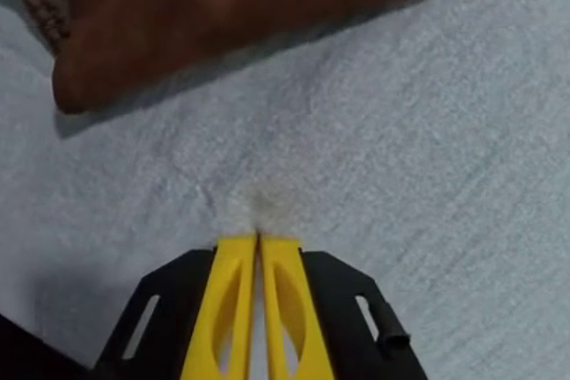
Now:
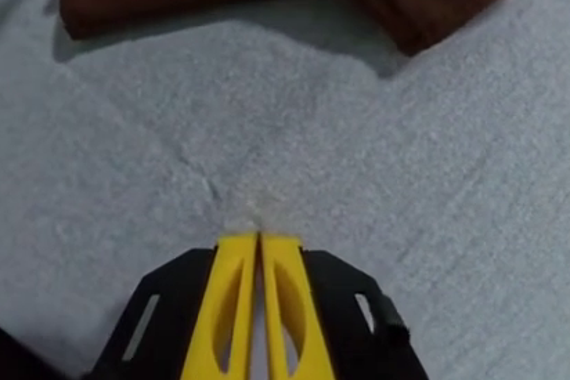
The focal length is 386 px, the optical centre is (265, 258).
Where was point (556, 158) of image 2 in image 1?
[567, 154]
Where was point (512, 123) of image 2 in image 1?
[521, 119]
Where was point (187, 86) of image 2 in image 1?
[172, 91]
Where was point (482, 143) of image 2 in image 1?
[487, 141]
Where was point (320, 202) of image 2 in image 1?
[317, 206]
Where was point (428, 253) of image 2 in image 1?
[427, 252]
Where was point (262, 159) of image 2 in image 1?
[255, 165]
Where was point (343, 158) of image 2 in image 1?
[340, 161]
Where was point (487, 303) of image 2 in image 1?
[486, 298]
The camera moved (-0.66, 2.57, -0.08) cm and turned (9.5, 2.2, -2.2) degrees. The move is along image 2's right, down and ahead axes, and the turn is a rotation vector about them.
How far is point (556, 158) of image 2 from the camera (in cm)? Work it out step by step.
Same point in image 1: (567, 154)
Lens distortion: too large to triangulate
Depth ≈ 12.7 cm
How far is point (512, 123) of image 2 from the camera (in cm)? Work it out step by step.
Same point in image 1: (521, 119)
Lens distortion: too large to triangulate
Depth ≈ 12.6 cm
